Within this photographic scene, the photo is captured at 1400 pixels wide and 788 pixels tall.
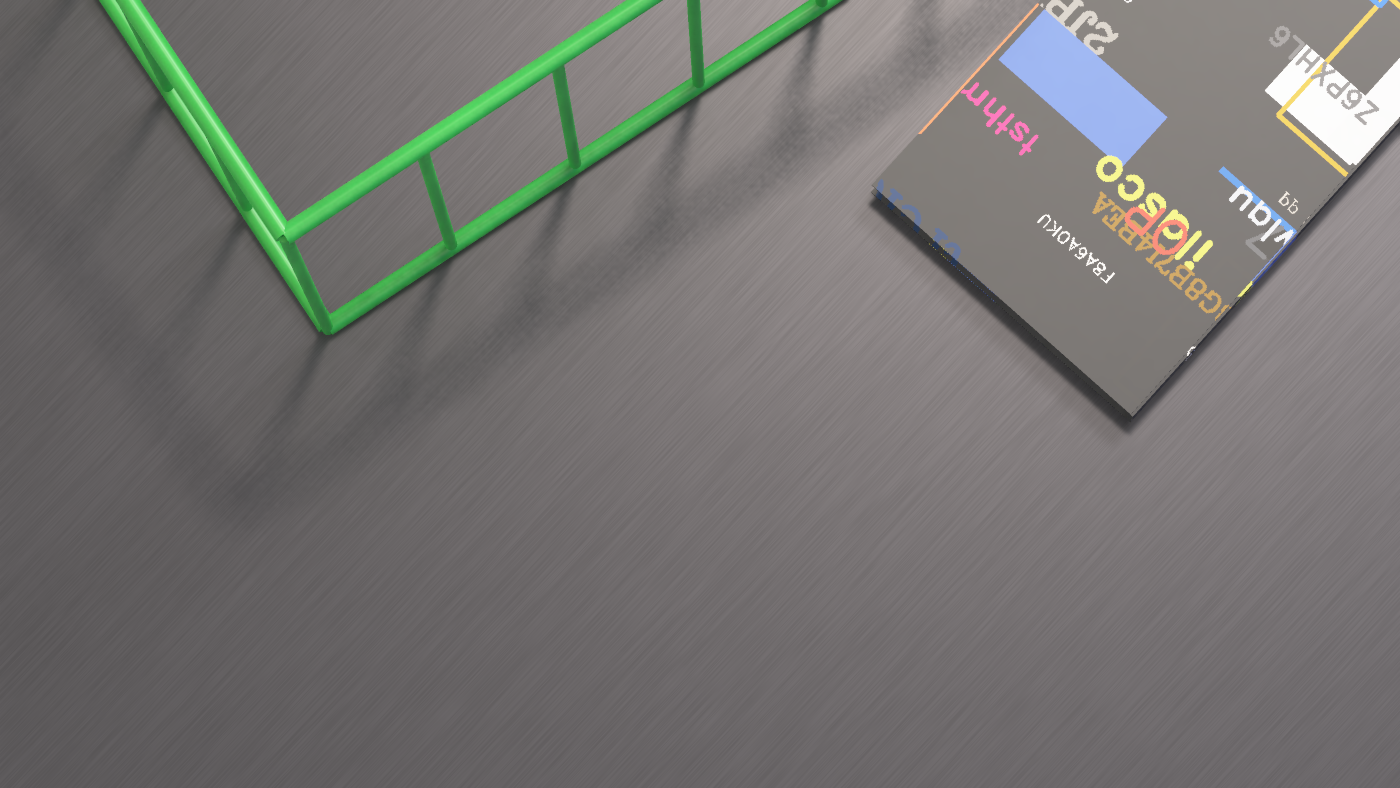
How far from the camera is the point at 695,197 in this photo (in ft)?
6.99

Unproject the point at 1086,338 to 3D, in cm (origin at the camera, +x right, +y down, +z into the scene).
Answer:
(13.2, -1.9, 210.7)

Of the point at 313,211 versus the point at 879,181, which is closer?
the point at 313,211

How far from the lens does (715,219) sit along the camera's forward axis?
213.0 centimetres

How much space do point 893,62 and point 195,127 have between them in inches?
9.55

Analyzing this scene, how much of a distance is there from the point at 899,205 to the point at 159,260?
0.26 metres

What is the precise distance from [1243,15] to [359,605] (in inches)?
14.39

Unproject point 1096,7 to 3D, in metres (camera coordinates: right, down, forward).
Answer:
(0.137, -0.133, 2.124)

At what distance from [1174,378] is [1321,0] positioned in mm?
140

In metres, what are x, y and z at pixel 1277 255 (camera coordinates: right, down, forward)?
(0.198, -0.047, 2.112)

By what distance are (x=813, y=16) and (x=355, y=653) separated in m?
0.27

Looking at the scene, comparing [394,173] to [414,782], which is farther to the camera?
[414,782]

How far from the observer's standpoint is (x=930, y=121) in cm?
211.9

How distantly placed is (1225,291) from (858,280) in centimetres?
12.6

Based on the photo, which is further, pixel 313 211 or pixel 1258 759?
pixel 1258 759

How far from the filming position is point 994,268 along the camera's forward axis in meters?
2.11

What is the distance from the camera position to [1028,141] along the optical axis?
2117mm

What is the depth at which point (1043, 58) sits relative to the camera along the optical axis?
2121 mm

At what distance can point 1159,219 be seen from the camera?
2.11m

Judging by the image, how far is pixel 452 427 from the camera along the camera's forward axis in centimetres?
212.1

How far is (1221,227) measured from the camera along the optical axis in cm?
211.2
